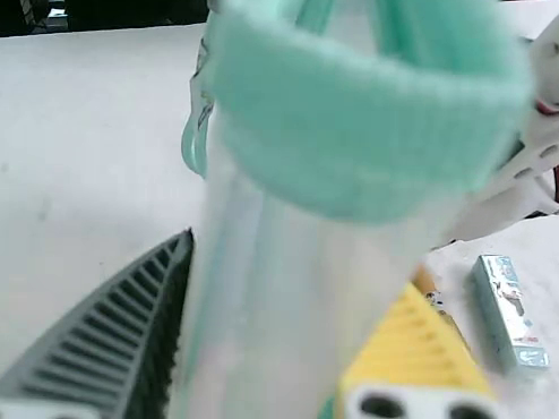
From this photo, how wide is the small teal-and-silver packet? Spell it out.
Answer: two centimetres
Along its longest axis, how long is the small teal-and-silver packet? Spell it out.
Answer: six centimetres
Give the depth of the small teal-and-silver packet relative to the camera. Spell it out.
Answer: twenty-four centimetres
